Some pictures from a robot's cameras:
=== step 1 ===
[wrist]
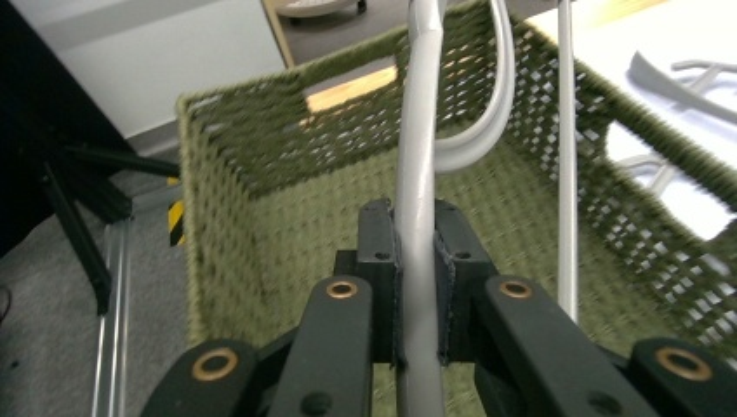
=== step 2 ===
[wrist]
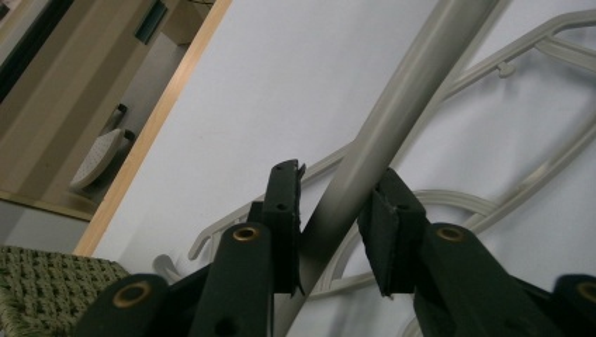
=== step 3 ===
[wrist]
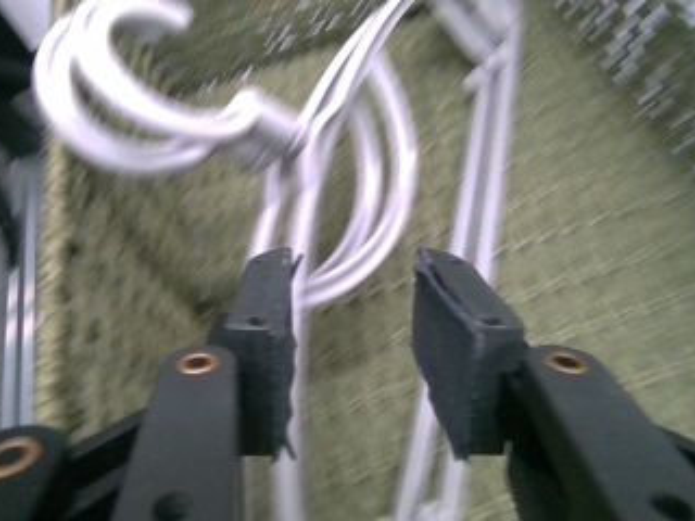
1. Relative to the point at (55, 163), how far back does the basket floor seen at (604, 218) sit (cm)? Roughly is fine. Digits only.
10
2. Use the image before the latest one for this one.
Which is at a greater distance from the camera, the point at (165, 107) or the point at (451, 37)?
point at (165, 107)
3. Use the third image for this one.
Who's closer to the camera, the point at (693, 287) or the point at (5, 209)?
point at (693, 287)
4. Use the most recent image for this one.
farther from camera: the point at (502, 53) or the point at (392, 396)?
point at (502, 53)
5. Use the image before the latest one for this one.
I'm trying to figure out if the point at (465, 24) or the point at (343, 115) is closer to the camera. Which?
point at (465, 24)
